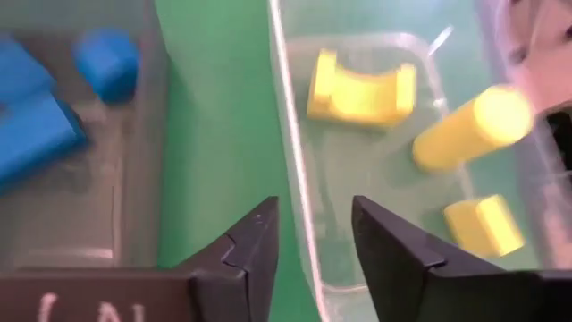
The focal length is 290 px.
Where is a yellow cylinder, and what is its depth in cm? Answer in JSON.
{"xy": [492, 122], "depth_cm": 14.2}
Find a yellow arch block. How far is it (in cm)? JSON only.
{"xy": [368, 99], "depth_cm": 19.0}
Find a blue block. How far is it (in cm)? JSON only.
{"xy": [105, 53], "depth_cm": 16.7}
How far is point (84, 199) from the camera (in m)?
0.167
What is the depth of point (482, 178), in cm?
20.2
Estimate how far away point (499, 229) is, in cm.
15.8
